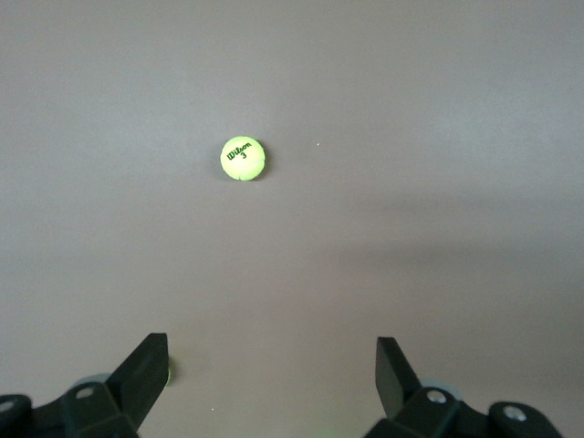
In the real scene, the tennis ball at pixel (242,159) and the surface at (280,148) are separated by 8.2 centimetres, point to point.
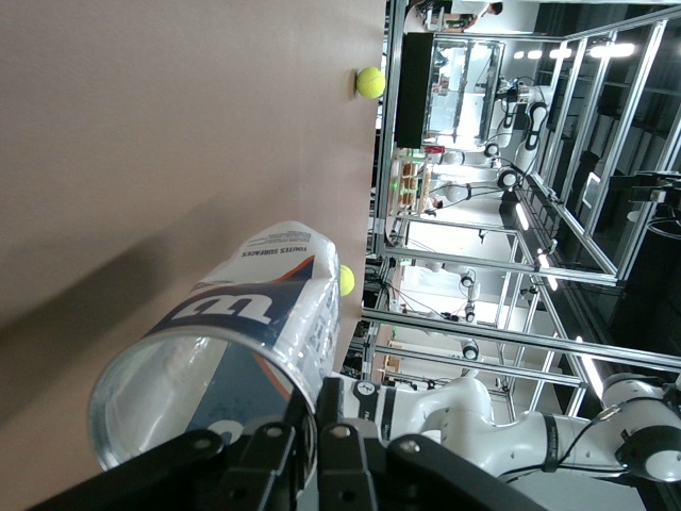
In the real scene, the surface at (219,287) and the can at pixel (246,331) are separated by 4.8 centimetres, point to point.
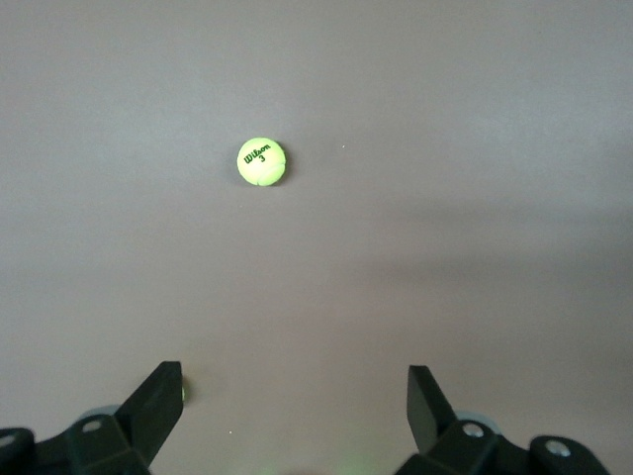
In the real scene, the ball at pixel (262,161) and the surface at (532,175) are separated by 40.9 centimetres, point to point.
